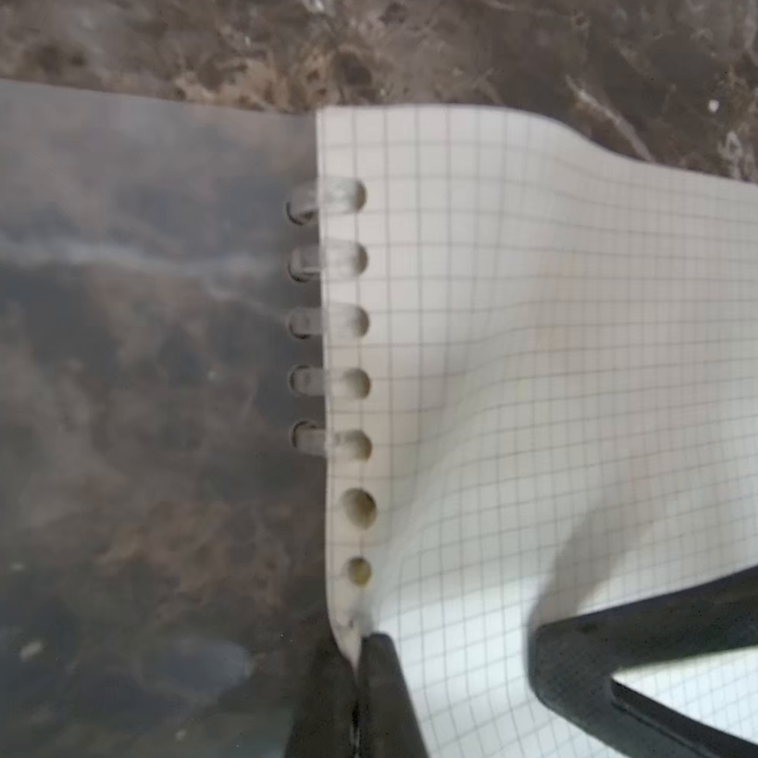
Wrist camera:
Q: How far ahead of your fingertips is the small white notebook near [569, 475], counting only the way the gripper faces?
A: 3.4 cm
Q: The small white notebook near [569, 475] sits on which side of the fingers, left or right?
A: Right
